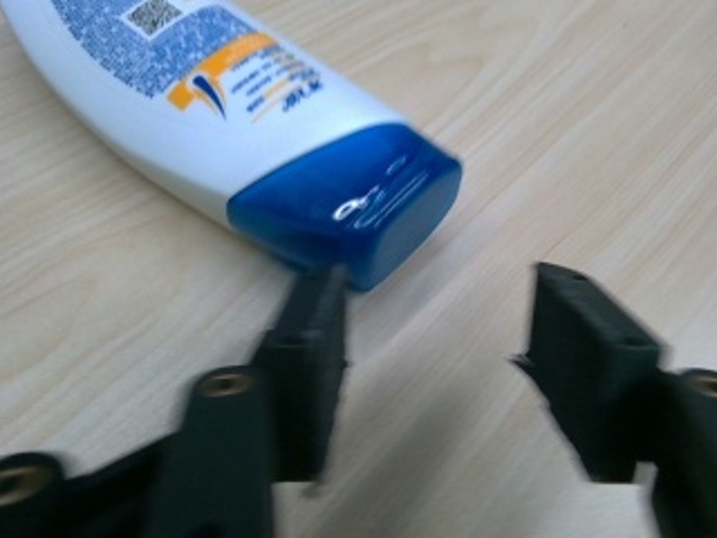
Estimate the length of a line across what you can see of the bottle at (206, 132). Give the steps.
True span ~ 5.6 cm
Edges: (168, 191), (273, 31)
Span in the image = sqrt((273 - 168)**2 + (191 - 31)**2) = 191 px
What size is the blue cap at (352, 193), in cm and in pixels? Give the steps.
True span ~ 4.8 cm
Edges: (287, 259), (414, 132)
Span in the image = sqrt((414 - 287)**2 + (259 - 132)**2) = 180 px
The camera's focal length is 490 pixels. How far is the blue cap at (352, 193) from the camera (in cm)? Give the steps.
Depth = focal length * true span / span in the image = 490 * 4.8 / 180 = 13.1 cm
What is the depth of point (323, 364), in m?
0.074
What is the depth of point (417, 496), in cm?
11.5
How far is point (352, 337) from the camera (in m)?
0.134
